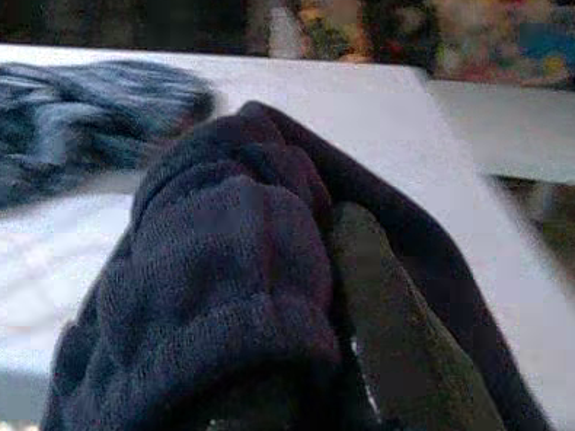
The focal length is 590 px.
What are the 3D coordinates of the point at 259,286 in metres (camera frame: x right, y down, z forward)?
(-0.003, 0.008, 0.063)

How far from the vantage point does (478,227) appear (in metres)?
0.485

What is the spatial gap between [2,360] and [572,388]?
299 mm

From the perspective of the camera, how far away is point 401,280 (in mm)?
72

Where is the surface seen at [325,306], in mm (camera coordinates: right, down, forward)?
(4, 10, 67)

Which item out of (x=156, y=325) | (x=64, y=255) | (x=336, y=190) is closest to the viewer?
(x=156, y=325)

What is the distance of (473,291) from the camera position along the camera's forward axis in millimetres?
124

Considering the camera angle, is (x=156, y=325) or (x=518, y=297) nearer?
(x=156, y=325)

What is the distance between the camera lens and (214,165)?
0.283 ft

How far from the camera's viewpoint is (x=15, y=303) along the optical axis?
33.0 cm

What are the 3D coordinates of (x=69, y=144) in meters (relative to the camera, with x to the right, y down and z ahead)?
(-0.176, -0.056, 0.461)

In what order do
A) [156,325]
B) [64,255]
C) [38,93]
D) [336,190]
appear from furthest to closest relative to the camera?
[38,93] > [64,255] > [336,190] > [156,325]

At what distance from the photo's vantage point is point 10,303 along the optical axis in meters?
0.330

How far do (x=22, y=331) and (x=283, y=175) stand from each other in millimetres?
273

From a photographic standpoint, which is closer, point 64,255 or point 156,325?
point 156,325

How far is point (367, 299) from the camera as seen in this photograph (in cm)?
6.8

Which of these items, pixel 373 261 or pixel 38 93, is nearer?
pixel 373 261

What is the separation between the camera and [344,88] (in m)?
0.849

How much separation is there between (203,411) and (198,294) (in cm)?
1.3

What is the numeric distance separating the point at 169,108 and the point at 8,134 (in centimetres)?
13.6

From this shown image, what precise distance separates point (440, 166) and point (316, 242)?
0.541 meters

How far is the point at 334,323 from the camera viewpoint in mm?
67

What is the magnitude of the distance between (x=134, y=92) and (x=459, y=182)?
30.6 centimetres
